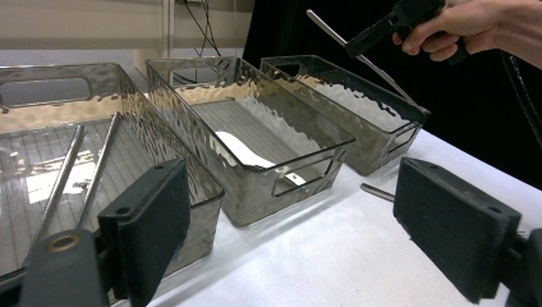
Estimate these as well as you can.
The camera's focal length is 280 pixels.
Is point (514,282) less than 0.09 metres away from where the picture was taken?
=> Yes
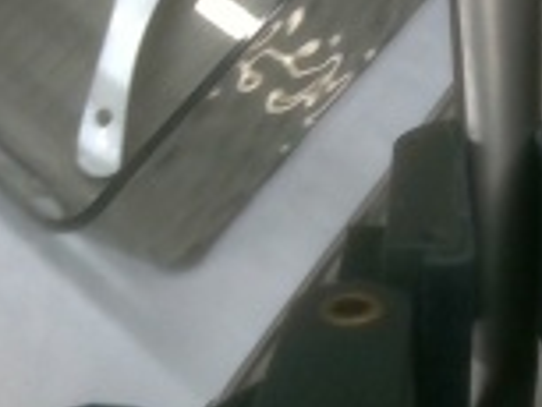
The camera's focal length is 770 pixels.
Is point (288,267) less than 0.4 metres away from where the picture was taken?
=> Yes
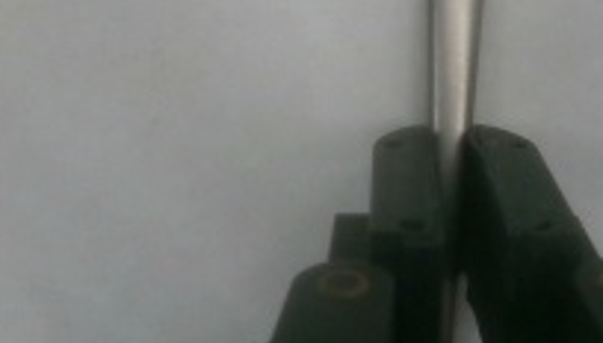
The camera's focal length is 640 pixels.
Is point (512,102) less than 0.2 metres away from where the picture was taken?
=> Yes
